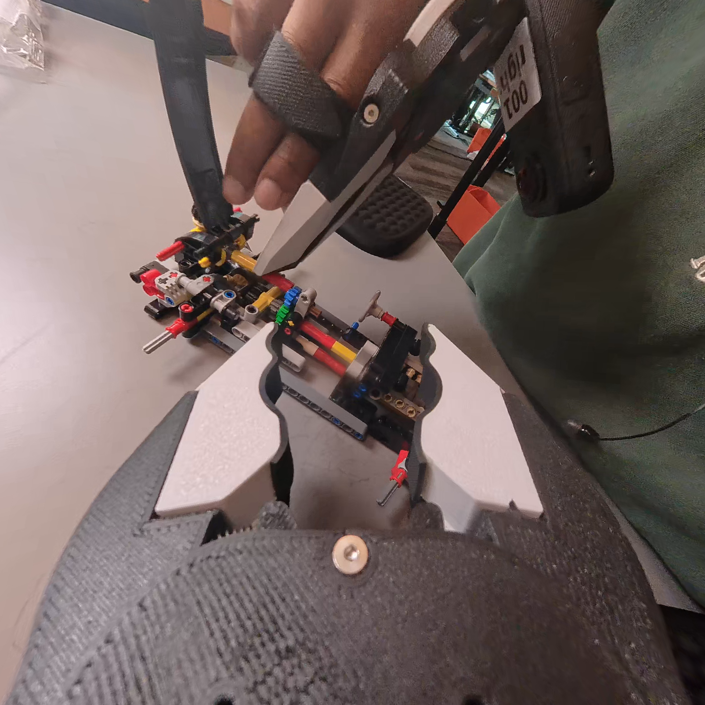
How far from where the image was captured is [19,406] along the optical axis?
0.435 ft

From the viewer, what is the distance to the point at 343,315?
24.6 centimetres

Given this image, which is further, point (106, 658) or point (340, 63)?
point (340, 63)

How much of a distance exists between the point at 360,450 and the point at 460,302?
217mm

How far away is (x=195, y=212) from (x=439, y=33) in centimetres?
13.8

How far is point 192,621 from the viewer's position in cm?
4.3

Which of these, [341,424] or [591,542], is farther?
[341,424]

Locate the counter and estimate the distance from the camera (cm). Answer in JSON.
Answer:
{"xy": [76, 267], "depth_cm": 17.9}

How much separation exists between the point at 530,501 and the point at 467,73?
0.555 ft

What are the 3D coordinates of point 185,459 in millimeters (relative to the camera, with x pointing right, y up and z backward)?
(-39, -25, -70)

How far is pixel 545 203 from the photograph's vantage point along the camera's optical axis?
148mm

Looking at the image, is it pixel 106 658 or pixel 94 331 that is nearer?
pixel 106 658

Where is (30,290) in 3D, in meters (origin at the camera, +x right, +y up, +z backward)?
(-0.176, 0.034, -0.162)

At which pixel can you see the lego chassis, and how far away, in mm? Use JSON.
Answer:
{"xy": [305, 343], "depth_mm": 192}

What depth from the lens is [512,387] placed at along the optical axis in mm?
278

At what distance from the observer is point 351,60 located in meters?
0.115

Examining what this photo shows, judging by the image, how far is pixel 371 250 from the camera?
0.308m

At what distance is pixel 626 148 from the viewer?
202 millimetres

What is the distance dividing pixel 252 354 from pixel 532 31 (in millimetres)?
169
